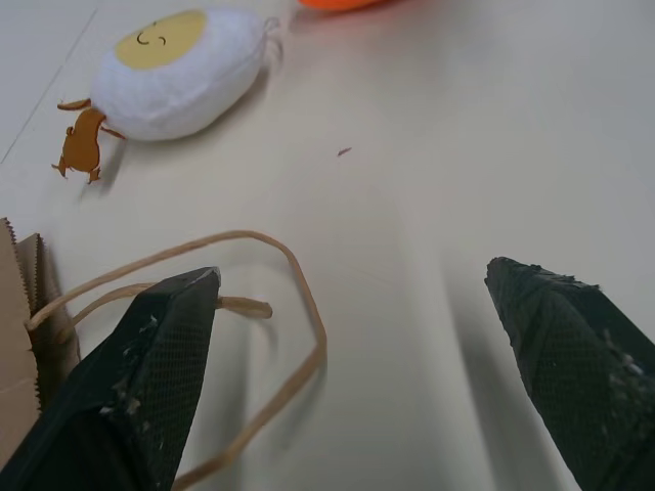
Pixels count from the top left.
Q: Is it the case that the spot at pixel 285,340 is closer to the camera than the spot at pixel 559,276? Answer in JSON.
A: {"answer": false}
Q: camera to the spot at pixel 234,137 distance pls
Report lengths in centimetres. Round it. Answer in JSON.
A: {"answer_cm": 22}
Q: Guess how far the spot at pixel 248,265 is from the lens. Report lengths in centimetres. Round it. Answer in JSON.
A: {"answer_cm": 17}
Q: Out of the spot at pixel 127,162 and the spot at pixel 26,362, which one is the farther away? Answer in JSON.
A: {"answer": "spot at pixel 127,162"}
